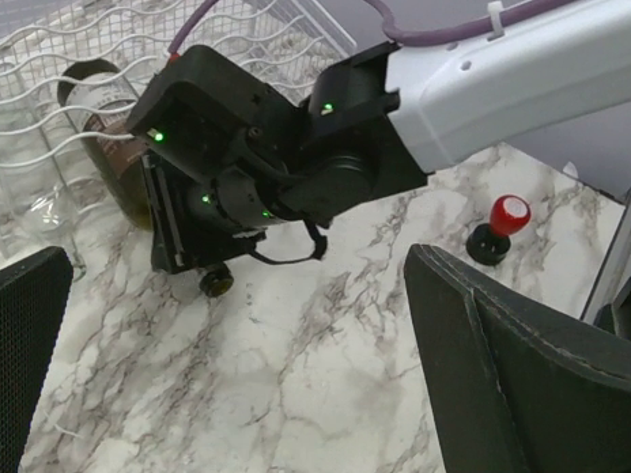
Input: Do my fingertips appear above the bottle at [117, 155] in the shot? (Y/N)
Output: N.
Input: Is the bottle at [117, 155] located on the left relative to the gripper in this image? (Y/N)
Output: Y.
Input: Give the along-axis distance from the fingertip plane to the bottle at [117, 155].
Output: About 11.2 inches.
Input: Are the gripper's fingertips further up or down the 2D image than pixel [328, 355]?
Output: Up.
